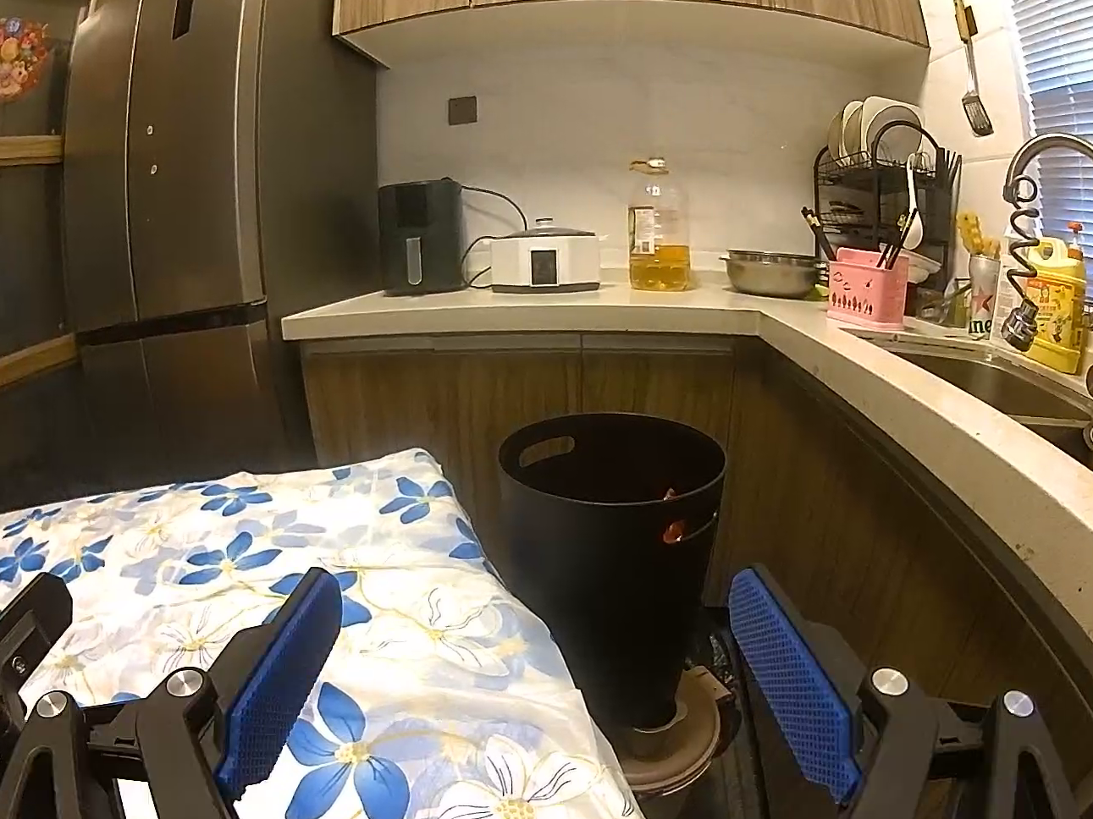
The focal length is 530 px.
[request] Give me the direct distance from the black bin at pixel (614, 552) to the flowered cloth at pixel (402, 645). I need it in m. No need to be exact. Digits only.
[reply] 0.18
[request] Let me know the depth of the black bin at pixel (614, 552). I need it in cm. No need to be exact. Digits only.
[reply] 42
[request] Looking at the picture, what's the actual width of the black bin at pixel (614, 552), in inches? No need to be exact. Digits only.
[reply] 8
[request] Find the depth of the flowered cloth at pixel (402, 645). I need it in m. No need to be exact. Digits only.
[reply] 0.35
